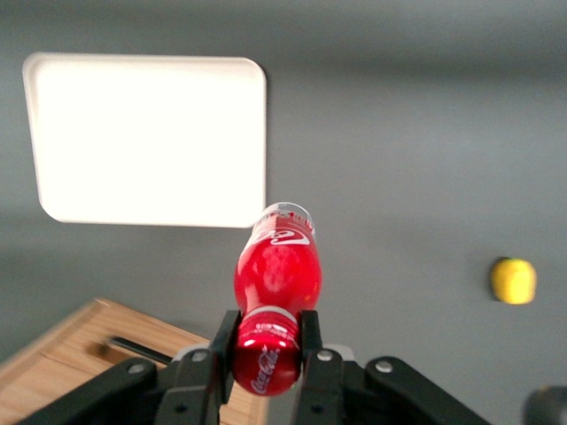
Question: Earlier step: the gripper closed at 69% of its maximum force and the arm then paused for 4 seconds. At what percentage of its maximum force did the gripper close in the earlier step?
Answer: The gripper closed at 69% of its maximum force.

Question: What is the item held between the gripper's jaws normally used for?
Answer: Holding a drink

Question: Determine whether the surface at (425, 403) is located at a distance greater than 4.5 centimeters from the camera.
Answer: yes

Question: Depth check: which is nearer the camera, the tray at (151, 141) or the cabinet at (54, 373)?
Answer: the cabinet

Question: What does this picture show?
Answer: A black gripper holds a red-labelled bottle over a grey surface with a white tray, a small yellow object and a wooden piece of furniture with a dark handle.

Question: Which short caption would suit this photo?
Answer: A robot gripper holds a red bottle above a grey surface.

